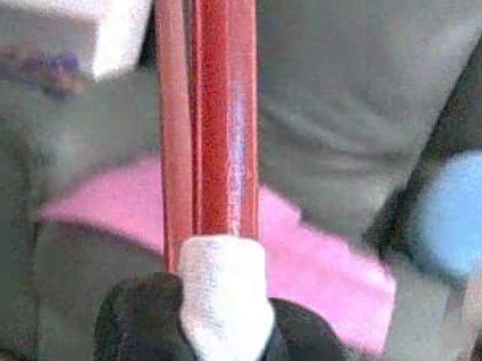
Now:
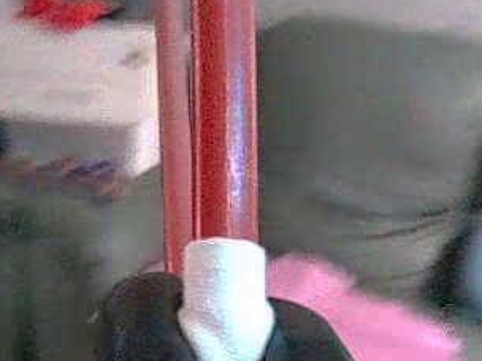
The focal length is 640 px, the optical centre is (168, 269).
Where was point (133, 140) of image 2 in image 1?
[98, 37]
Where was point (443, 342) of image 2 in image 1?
[379, 283]
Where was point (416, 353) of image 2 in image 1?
[354, 288]
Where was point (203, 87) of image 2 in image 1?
moved
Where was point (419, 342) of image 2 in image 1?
[358, 278]
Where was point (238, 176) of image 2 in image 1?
moved
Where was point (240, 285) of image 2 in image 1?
moved
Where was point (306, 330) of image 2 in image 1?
on the gripper
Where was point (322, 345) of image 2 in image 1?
on the gripper
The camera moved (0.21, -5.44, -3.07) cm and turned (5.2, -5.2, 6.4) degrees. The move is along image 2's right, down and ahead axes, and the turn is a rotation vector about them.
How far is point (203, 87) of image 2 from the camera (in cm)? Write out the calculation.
Same point in image 1: it moved, so can't triangulate
Depth by eye ≈ 9.0 cm
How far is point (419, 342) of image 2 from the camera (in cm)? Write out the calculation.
Same point in image 1: (358, 278)
Lens distortion: small
Without the rotation = (358, 278) rotated by (-5.2, 5.2, -6.4) degrees = (427, 312)
Disparity in y = 312 - 342 = -30 px
Pixels from centre = 312 - 269 = 43 px
Depth = (focal length · move down - pixels from centre · move ahead) / disparity = (640 · (-5.44) - 43 · (-3.07)) / (-30) = (-3481.6 - (-132.01)) / (-30) = -3349.59 / (-30) = 111.7 cm
